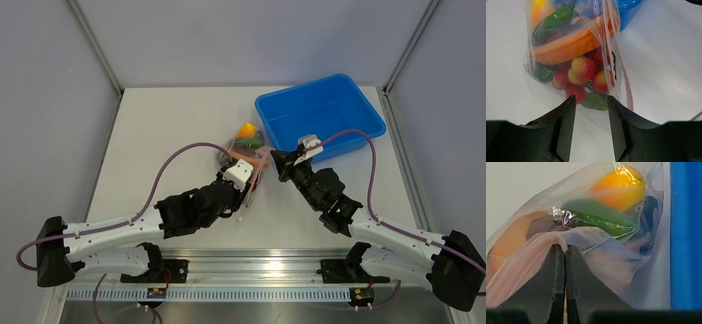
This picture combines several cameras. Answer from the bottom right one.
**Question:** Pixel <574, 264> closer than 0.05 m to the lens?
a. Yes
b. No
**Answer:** b

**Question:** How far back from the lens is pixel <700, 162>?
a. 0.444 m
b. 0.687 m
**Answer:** a

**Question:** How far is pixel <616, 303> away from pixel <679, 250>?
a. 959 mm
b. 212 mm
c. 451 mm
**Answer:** b

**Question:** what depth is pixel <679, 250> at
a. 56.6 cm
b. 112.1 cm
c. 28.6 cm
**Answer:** c

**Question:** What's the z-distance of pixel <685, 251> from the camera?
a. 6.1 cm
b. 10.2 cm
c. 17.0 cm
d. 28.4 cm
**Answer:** d

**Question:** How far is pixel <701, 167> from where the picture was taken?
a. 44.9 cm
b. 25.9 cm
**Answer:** a

